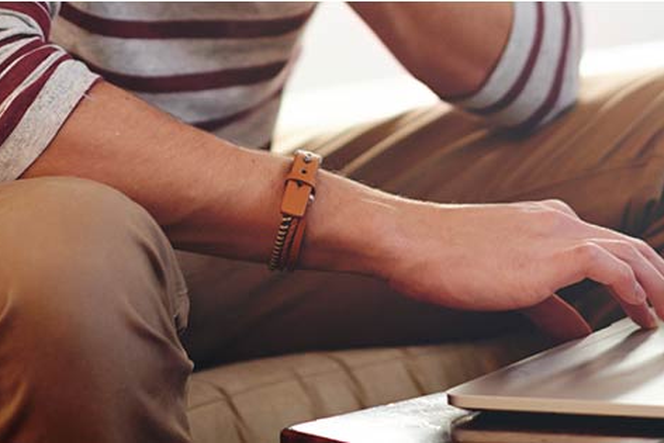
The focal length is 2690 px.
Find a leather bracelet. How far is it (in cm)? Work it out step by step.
Pixel: (294, 210)
Opposite edges: (282, 270), (307, 152)
Size in pixels = sqrt((307 - 282)^2 + (270 - 152)^2) = 121 px
Actual size: about 7.0 cm
Depth = focal length * actual size / size in pixels = 2690 * 7.0 / 121 = 155.6 cm
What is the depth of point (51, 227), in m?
1.41
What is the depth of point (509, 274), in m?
1.51
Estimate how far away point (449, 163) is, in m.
1.95
